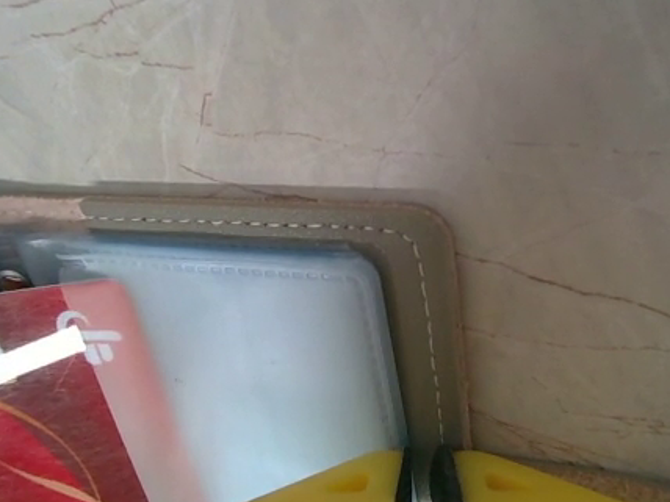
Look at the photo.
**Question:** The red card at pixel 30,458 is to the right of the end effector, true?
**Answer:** nope

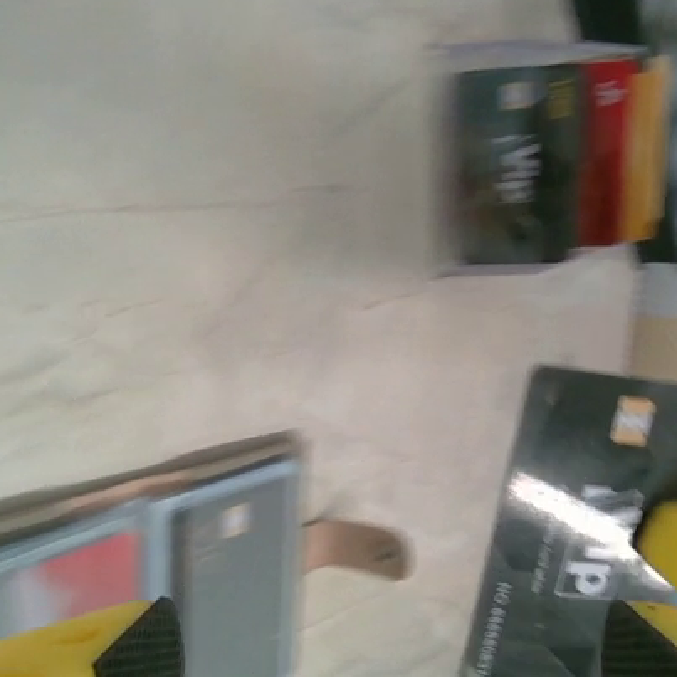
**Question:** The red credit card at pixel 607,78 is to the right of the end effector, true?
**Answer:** yep

